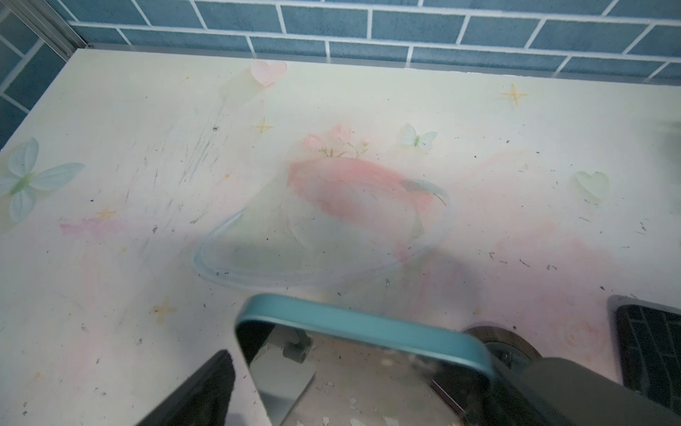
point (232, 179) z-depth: 0.29 m
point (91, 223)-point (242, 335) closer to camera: point (242, 335)
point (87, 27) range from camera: 0.41 m
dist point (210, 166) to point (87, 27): 0.38 m
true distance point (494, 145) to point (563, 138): 0.09 m
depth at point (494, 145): 0.29 m
